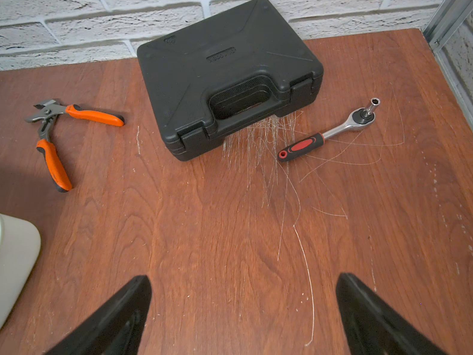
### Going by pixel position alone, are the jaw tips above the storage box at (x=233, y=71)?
No.

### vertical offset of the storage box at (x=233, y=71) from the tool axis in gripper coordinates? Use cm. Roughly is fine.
Up 8 cm.

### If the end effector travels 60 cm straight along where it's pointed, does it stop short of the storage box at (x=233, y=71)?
No.

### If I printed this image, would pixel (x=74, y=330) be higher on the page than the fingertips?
No.

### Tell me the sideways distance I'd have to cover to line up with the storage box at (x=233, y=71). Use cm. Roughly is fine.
Left 2 cm.

